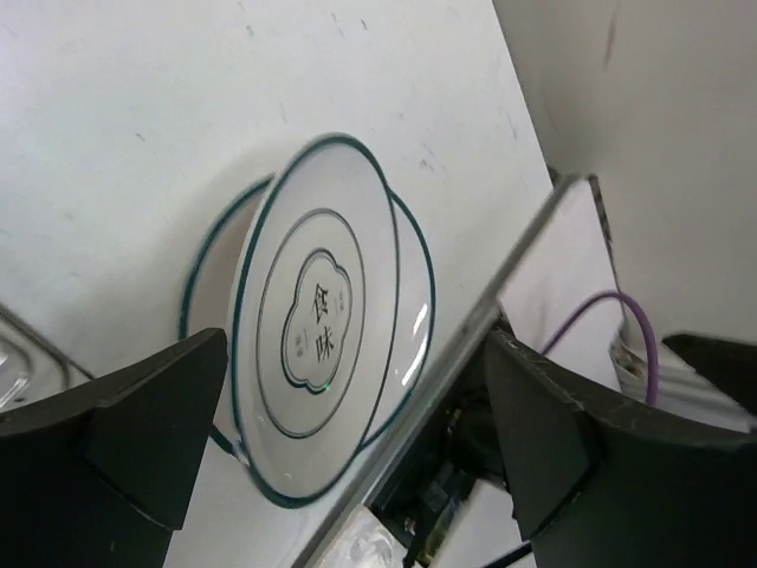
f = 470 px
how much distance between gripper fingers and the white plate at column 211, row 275 Around 117 mm.
